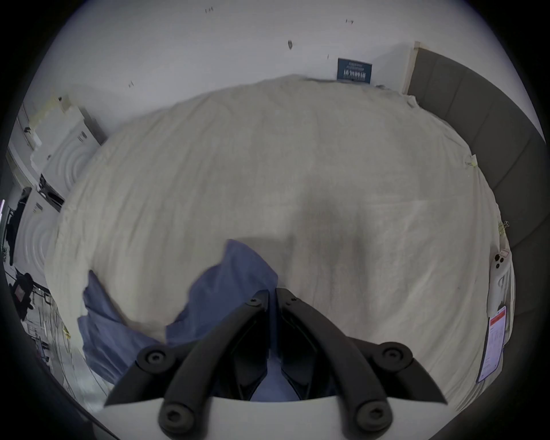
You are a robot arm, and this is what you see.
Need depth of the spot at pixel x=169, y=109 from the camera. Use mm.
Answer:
Approximately 575 mm
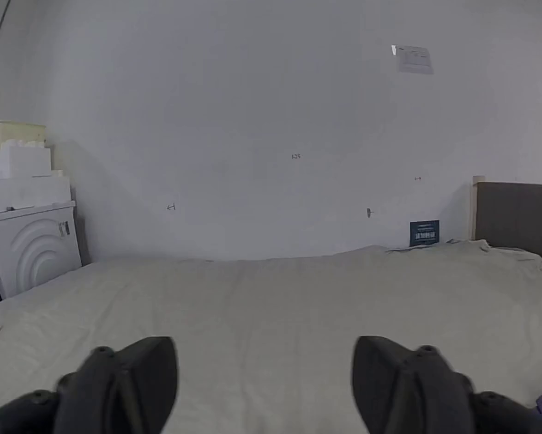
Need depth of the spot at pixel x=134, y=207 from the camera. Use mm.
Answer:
Approximately 1295 mm
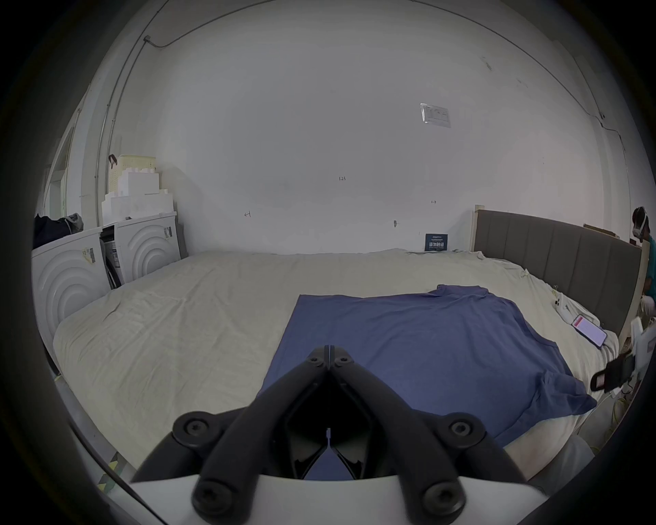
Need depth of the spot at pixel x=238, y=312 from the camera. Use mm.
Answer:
Approximately 499 mm
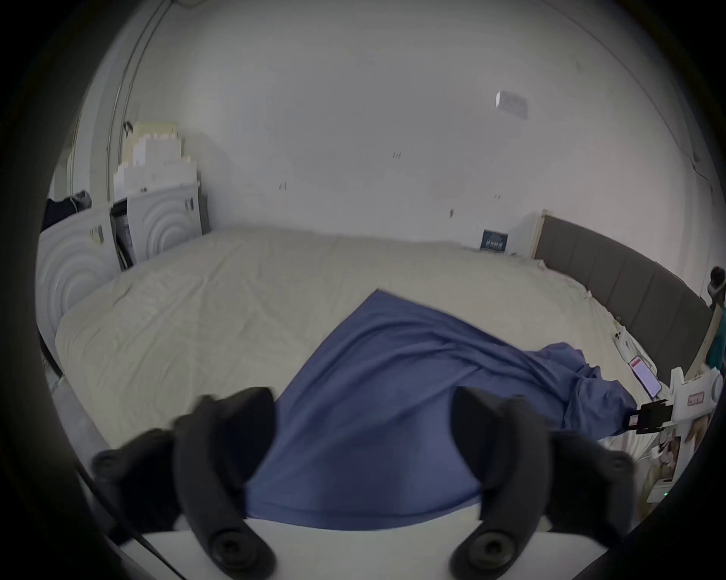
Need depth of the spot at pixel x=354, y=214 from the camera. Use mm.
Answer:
Approximately 1155 mm
